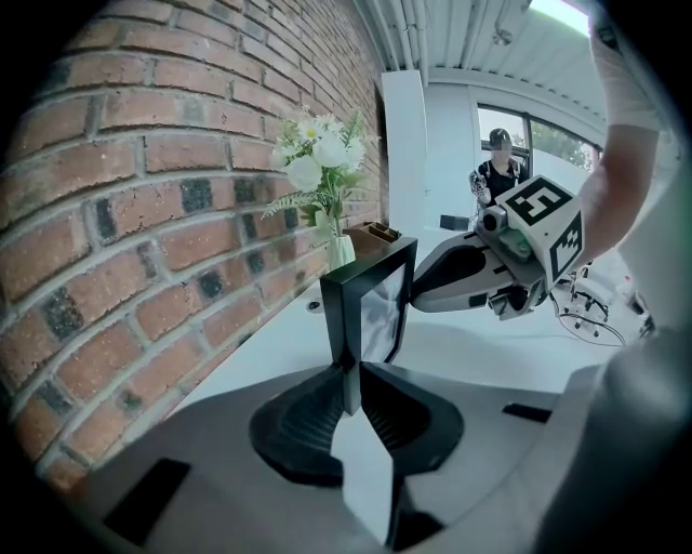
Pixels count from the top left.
point (301, 339) distance from viewpoint: 244 mm
closest between point (228, 199) and point (447, 175): Point (228, 199)
deeper object, point (249, 368) vs point (424, 238): Point (424, 238)
point (328, 221) depth: 269 mm
Euclidean point (447, 175)–point (301, 339): 1805 mm
point (364, 273) depth value: 103 mm
